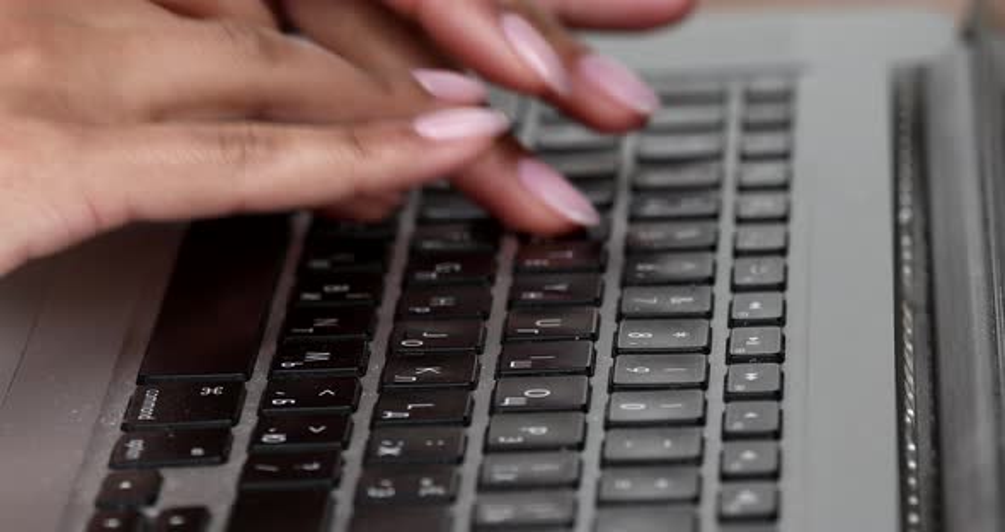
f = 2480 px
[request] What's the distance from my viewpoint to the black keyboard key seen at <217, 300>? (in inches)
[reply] 16.1
